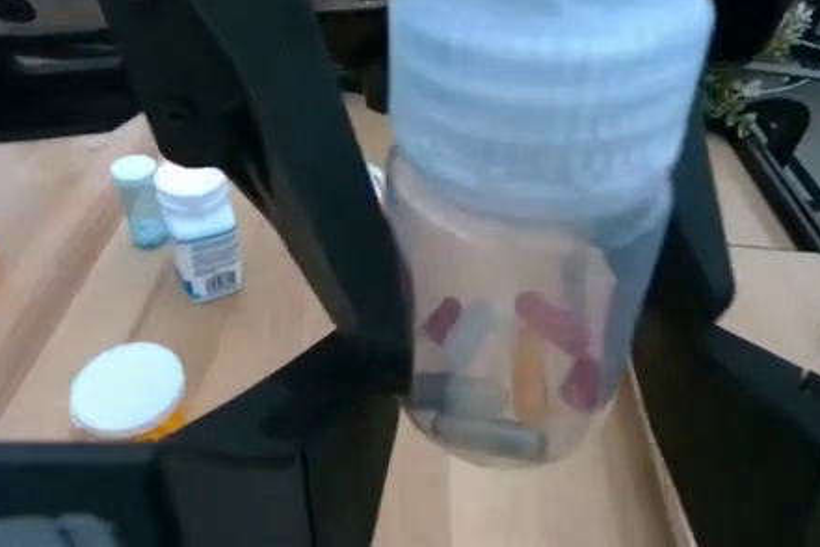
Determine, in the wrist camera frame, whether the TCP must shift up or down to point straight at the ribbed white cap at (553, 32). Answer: up
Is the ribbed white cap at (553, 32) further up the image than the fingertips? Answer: yes
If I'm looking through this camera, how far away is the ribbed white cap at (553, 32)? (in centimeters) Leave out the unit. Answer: 5.7
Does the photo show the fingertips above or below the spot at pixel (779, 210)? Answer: below
